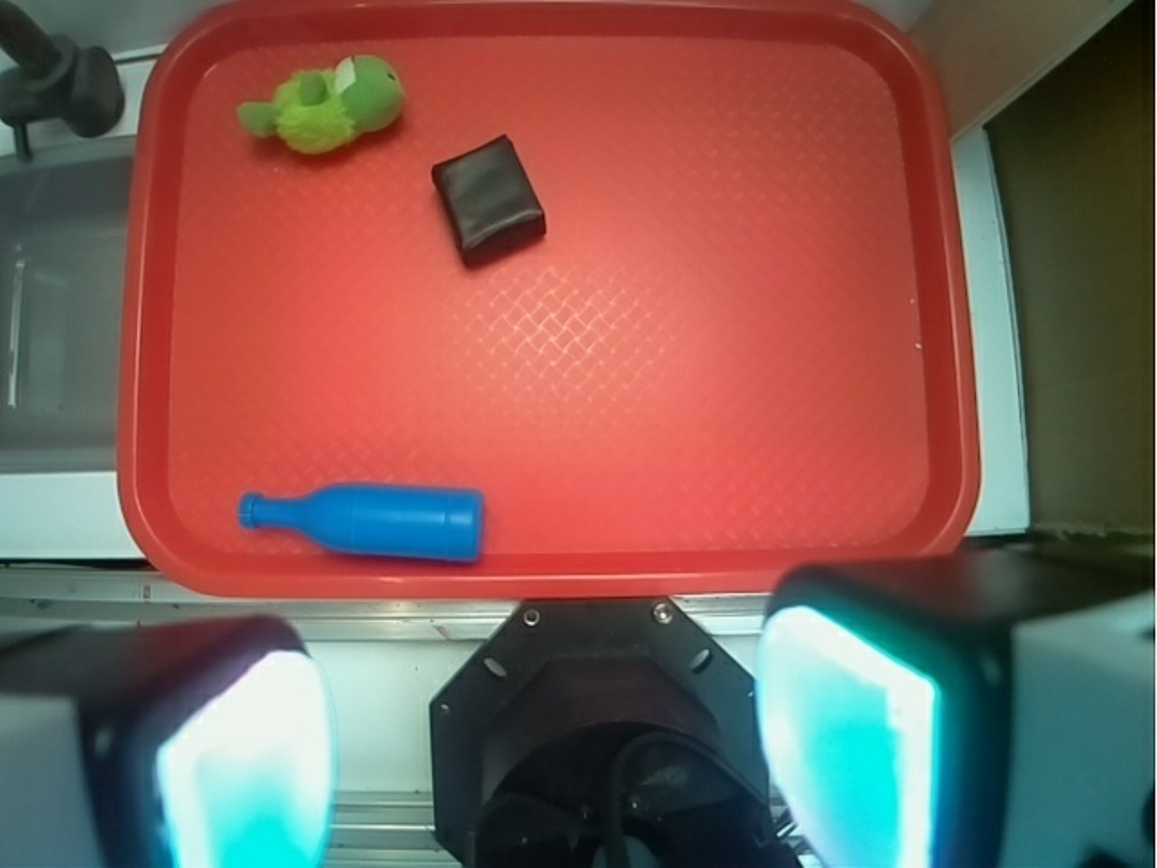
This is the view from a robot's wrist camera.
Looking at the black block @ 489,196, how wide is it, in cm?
It's about 4.4 centimetres across.
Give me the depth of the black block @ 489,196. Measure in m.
The black block @ 489,196 sits about 0.290 metres away.
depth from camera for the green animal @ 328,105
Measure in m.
Somewhere near 0.289 metres.
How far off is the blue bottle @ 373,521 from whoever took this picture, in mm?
274 millimetres from the camera.
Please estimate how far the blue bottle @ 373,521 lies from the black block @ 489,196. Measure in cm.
16.6 centimetres
